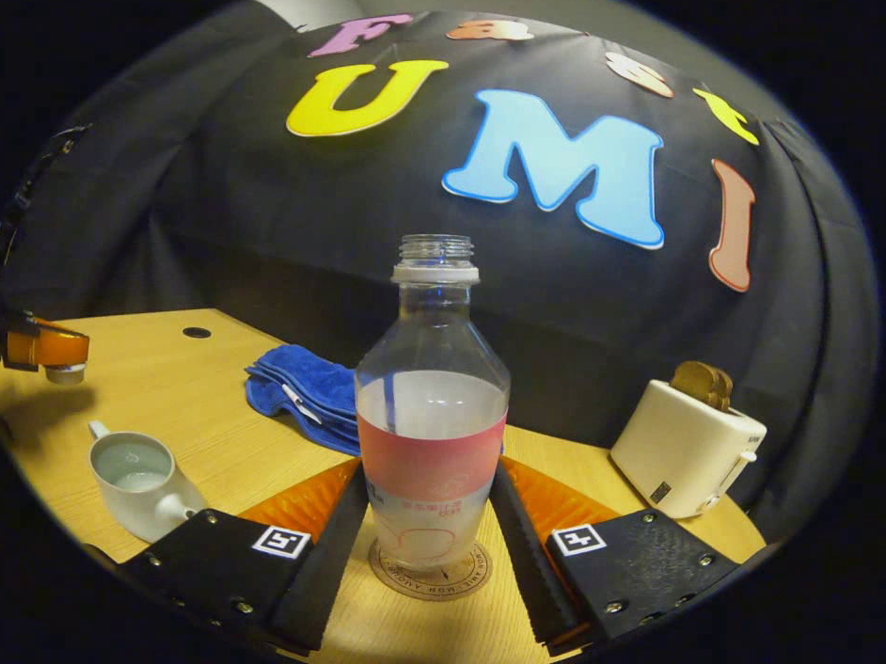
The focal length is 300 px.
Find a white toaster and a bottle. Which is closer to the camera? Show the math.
White toaster: at (657, 460), depth ≈ 26.6 cm
Bottle: at (432, 375), depth ≈ 9.1 cm
Comparison: 9.1 < 26.6
Answer: bottle
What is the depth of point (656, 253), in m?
0.37
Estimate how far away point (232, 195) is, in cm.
57.0
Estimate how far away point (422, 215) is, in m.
0.45
